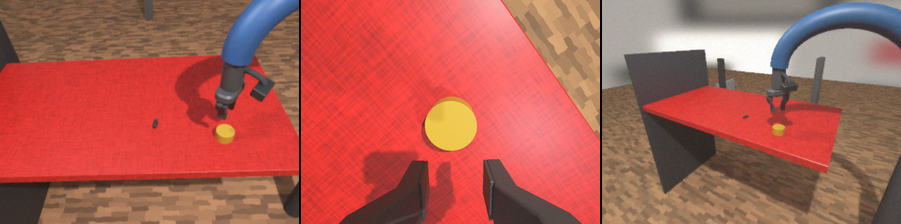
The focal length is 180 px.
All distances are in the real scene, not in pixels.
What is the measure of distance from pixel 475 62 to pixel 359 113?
14.0cm

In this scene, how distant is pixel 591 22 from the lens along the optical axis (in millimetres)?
804

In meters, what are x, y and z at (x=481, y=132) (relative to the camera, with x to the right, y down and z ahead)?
(0.036, 0.023, 0.207)

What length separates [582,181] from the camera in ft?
0.71

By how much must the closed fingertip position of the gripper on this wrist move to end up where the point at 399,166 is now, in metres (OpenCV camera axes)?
(-0.065, 0.025, 0.109)

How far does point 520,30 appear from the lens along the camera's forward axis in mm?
180

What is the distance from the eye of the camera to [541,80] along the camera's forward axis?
0.627 ft

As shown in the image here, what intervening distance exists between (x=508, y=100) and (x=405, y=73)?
0.11 m

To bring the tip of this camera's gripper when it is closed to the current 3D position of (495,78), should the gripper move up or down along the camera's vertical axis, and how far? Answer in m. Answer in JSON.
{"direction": "up", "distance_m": 0.075}

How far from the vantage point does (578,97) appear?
883 mm

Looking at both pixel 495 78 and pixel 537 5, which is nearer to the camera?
pixel 495 78

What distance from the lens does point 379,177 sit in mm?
225

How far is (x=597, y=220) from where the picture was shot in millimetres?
229

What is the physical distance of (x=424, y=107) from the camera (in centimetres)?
20.2

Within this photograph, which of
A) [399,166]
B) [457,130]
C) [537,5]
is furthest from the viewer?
[537,5]

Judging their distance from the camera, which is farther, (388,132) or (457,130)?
(388,132)

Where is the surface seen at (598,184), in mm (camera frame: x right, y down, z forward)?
(176, 87, 217)

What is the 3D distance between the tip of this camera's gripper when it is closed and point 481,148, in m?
0.10

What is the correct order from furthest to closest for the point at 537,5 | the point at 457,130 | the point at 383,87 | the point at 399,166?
the point at 537,5, the point at 399,166, the point at 383,87, the point at 457,130

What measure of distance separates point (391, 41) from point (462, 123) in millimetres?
110

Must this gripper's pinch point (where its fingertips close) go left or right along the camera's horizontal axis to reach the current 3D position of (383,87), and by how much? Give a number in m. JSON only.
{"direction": "left", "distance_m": 0.076}

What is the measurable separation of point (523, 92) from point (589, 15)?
0.90m

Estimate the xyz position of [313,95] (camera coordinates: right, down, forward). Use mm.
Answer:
(-153, -19, 203)

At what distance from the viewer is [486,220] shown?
23.5 centimetres

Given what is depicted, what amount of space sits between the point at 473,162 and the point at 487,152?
0.064 ft

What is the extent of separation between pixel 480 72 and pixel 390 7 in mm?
110
